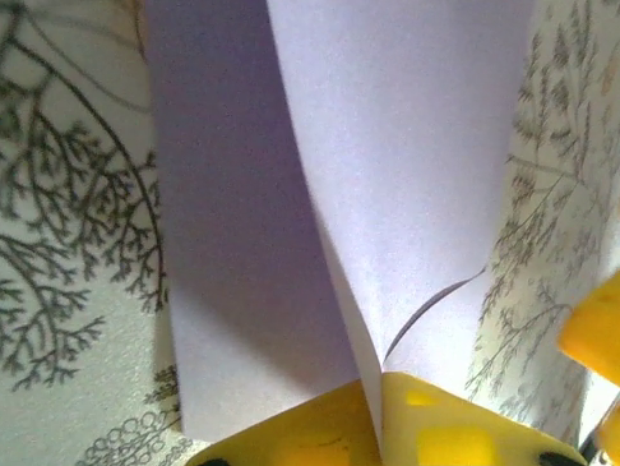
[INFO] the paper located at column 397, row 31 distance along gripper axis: 2.7 centimeters.
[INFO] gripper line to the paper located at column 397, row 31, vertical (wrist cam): Up: 6.3 centimeters.
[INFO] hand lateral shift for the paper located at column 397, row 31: Right: 0.2 centimeters.
